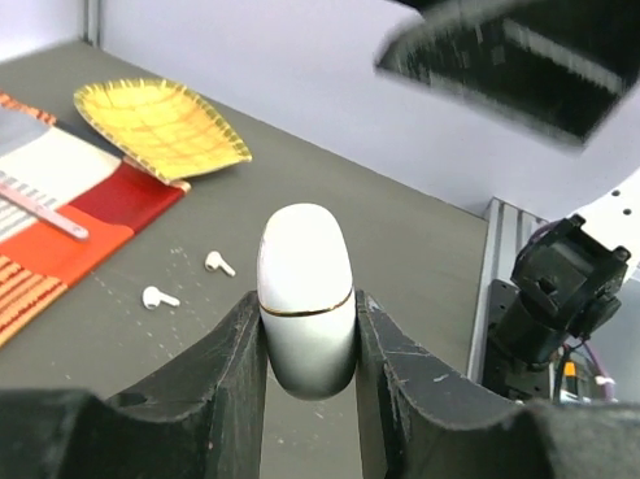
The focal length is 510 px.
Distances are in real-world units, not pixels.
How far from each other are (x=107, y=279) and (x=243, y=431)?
1.316 feet

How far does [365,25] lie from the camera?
708 millimetres

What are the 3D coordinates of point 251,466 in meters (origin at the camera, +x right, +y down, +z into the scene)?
(-0.015, 0.048, 0.107)

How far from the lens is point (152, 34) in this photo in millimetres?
823

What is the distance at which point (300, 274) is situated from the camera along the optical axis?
0.11m

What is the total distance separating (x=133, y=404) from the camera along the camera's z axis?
0.230ft

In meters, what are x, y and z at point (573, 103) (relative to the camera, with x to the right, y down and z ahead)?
(0.084, -0.046, 0.170)

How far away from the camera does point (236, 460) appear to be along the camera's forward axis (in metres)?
0.09

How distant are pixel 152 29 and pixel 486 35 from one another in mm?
796

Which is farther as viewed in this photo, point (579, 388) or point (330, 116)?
point (330, 116)

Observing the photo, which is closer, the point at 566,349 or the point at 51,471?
the point at 51,471

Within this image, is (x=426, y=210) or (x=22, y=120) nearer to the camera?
(x=22, y=120)

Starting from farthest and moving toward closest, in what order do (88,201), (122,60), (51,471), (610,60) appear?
(122,60), (88,201), (610,60), (51,471)

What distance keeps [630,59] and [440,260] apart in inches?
18.99

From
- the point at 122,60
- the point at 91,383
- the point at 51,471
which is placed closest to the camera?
the point at 51,471

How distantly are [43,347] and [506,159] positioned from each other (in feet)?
2.09

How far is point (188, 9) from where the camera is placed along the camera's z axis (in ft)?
2.56

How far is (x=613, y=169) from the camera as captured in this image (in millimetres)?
708

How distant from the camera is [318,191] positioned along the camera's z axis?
0.67 metres

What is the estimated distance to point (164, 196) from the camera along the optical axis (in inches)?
21.84

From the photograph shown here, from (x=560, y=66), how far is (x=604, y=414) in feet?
0.52

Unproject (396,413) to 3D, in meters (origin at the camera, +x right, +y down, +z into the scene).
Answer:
(0.011, 0.025, 0.074)

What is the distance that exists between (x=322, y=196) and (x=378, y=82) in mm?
210
